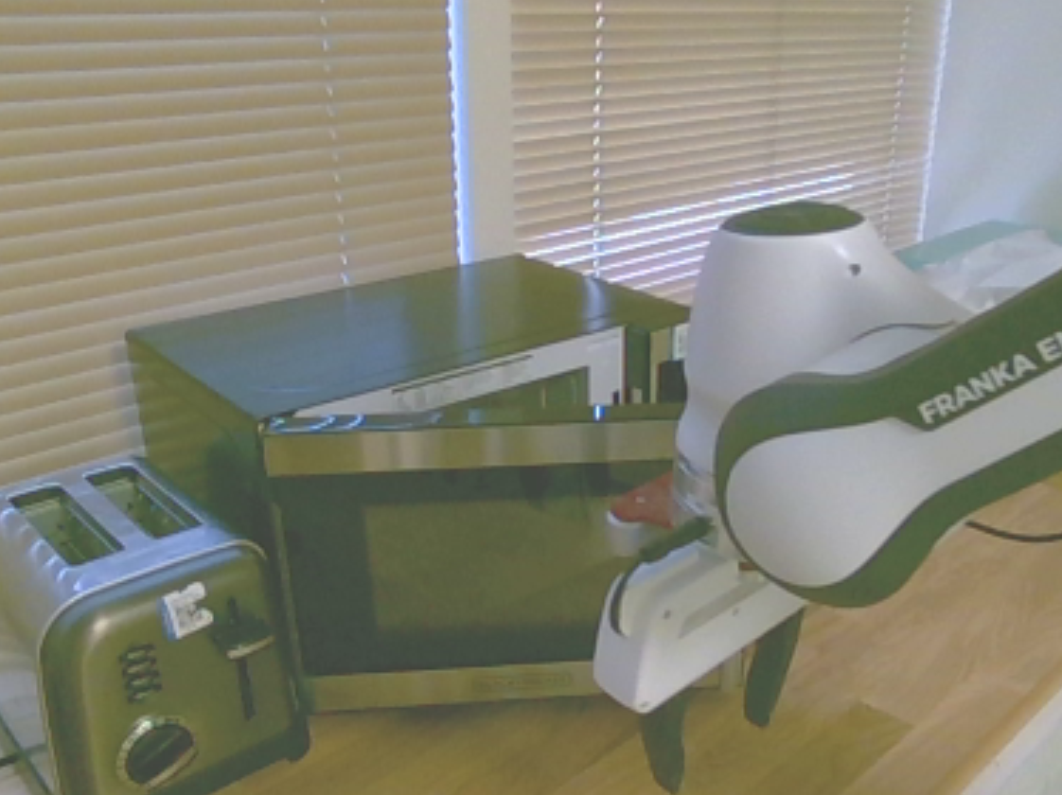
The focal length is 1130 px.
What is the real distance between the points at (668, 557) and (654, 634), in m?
0.040
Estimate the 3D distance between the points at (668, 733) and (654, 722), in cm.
1.1
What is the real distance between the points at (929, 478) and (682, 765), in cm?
31.2
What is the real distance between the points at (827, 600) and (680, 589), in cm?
12.6
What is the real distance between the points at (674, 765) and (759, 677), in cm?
9.3
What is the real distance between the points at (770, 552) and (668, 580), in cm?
12.9
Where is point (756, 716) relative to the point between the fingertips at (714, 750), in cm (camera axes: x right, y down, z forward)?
3.0, -1.7, 2.1
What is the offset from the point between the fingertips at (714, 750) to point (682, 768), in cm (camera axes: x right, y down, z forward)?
-2.3, -0.1, -4.4
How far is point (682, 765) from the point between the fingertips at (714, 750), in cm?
5.2
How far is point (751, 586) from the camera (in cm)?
62.3
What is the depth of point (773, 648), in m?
0.697
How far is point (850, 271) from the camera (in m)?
0.510
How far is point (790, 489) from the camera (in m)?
0.434
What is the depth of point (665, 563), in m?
0.575
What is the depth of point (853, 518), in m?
0.425
